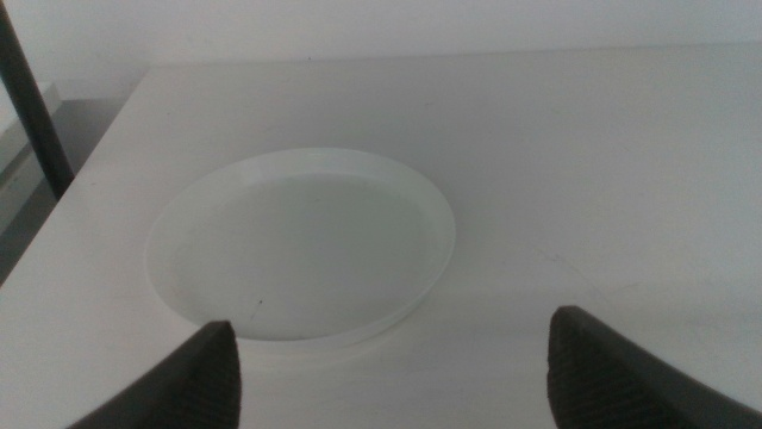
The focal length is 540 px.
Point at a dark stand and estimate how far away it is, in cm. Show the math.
Pixel: (29, 101)
Edge pixels: (14, 105), (41, 94)
Apparent span = sqrt((41 - 14)^2 + (105 - 94)^2) = 29 px
True span ≈ 1.9 cm
Distance from the camera = focal length * true span / apparent span = 540 * 1.9 / 29 = 35.4 cm
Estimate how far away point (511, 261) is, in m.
0.33
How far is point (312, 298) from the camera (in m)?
0.31
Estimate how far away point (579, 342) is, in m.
0.10
